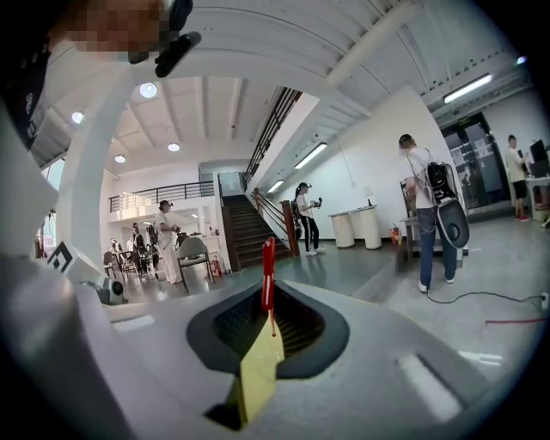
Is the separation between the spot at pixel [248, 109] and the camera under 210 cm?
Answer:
nope
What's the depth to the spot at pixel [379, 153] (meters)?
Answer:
1.827 m
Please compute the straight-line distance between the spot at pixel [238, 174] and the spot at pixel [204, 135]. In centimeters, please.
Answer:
282.9 cm
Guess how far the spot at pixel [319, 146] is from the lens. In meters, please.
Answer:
2.435 m
